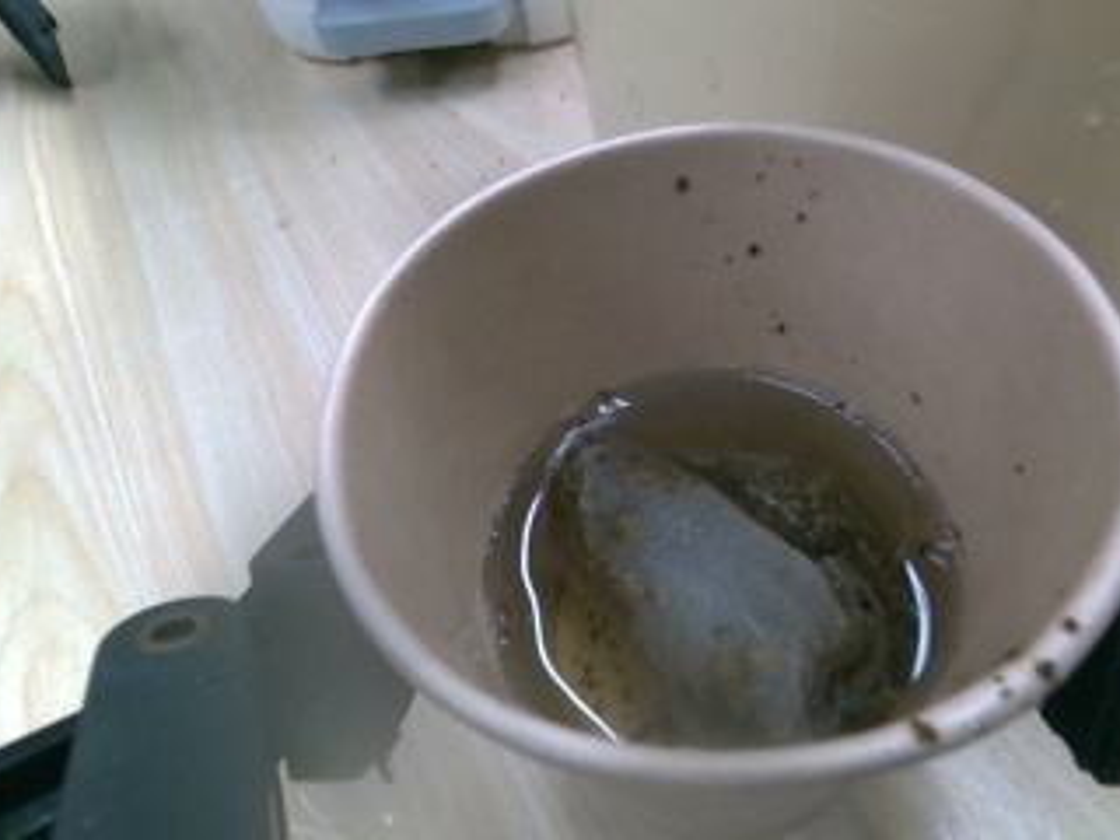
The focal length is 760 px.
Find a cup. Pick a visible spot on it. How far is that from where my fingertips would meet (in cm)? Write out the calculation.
Where the fingertips would meet: pixel (688, 463), depth ~ 11.2 cm
Cup: pixel (617, 271), depth ~ 9.6 cm
Ahead = object depth - fingertip depth = 9.6 - 11.2 = -1.6 cm
Right of the fingertips ~ -1.0 cm
Down from the fingertips ~ -2.5 cm
Distance = sqrt(ahead**2 + right**2 + down**2) = sqrt((-1.6)**2 + (-1.0)**2 + (-2.5)**2) = 3.1 cm
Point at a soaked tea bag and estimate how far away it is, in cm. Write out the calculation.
Pixel: (736, 638)
Edge pixels: (568, 589), (869, 589)
Apparent size = 869 - 568 = 301 px
True size ~ 3.5 cm
Distance from the camera = focal length * true size / apparent size = 760 * 3.5 / 301 = 8.8 cm
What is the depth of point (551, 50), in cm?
29.2
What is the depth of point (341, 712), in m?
0.073
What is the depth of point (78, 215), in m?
0.251
